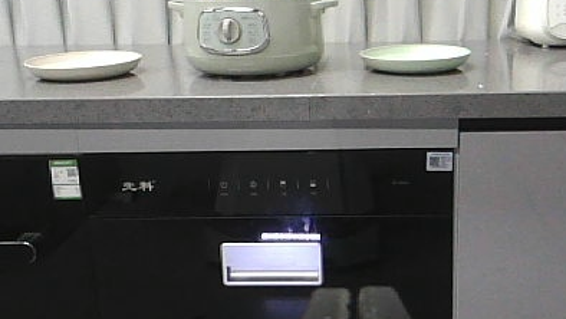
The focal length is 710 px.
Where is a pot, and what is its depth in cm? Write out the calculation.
Pixel: (239, 35)
Endpoints: (184, 34), (321, 33)
Size in pixels = sqrt((321 - 184)^2 + (34 - 33)^2) = 137 px
Actual size: about 23.7 cm
Depth = focal length * actual size / size in pixels = 710 * 23.7 / 137 = 122.8 cm
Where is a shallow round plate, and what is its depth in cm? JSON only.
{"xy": [66, 66], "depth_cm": 124.2}
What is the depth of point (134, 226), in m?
1.145
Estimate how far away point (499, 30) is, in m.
1.642
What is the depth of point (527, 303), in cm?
115.9
